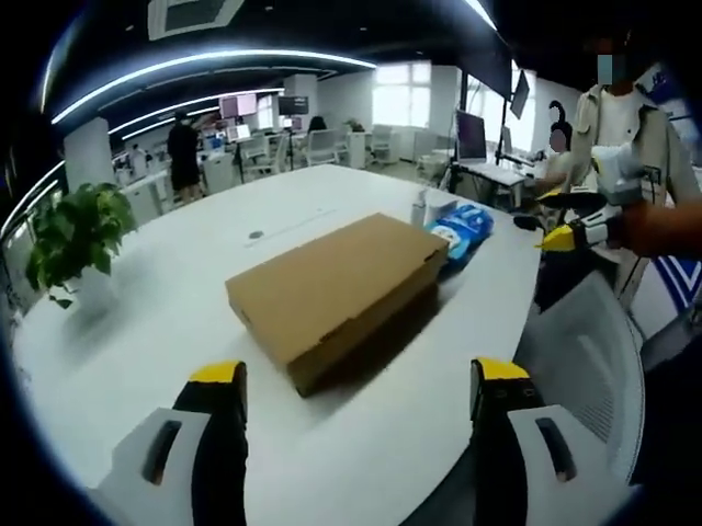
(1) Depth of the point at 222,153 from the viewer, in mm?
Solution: 2605 millimetres
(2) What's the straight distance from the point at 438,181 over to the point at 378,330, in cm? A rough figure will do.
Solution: 253 centimetres
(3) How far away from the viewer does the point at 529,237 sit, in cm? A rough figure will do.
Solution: 58 centimetres
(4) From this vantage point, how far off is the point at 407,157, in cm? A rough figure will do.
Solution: 475 centimetres
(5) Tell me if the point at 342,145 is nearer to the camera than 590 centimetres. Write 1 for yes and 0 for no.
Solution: 1
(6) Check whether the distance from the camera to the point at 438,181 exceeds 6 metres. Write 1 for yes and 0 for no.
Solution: 0
